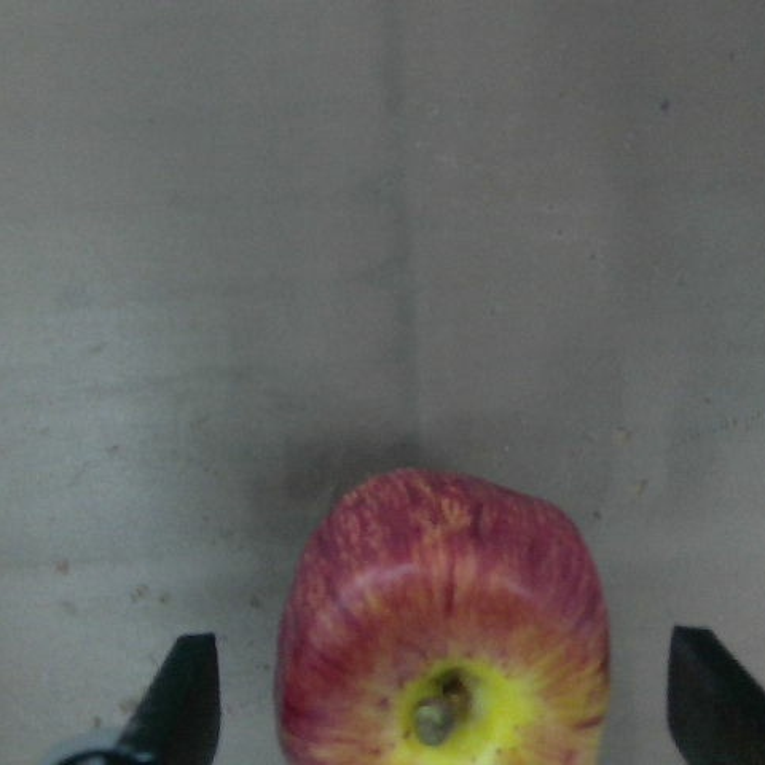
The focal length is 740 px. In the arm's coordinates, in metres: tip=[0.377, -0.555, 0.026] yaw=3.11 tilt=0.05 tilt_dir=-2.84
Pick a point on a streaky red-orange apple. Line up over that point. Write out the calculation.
Streaky red-orange apple: at (447, 638)
Where the gripper would land: (439, 651)
Error right in the picture ≈ -0.003 m
Error up in the picture ≈ 0.021 m
Picture right, in the arm's axes = (cos(yaw), sin(yaw)) = (cos(3.11), sin(3.11)) = (-1.000, 0.032)
Picture up, in the arm's axes = (-sin(yaw), cos(yaw)) = (-0.032, -1.000)
Move = error right · picture right + error up · picture up = -0.003 · (-1.000, 0.032) + 0.021 · (-0.032, -1.000) = (0.002, -0.021) m
Target = tip + move = (0.377, -0.555) + (0.002, -0.021) = (0.379, -0.576) m
Length of the move = √(0.002² + (-0.021)²) = 0.021 m
Lined up before moving (within 0.02 m)? 0.021 ≥ 0.02, so no
